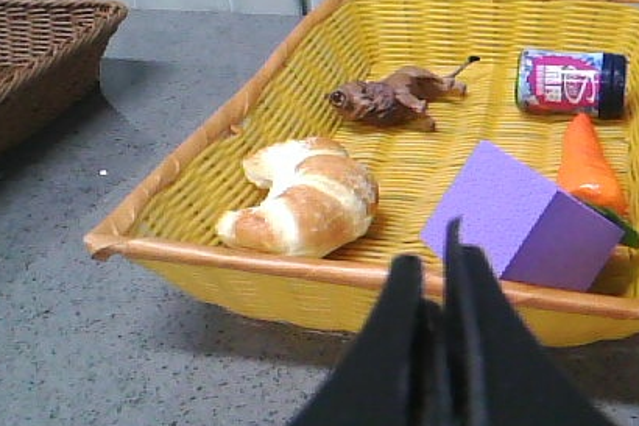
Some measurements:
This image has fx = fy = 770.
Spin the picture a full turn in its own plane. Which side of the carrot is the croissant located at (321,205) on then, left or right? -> left
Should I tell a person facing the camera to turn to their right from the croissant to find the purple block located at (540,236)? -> no
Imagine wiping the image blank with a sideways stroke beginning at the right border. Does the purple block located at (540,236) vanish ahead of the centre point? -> yes
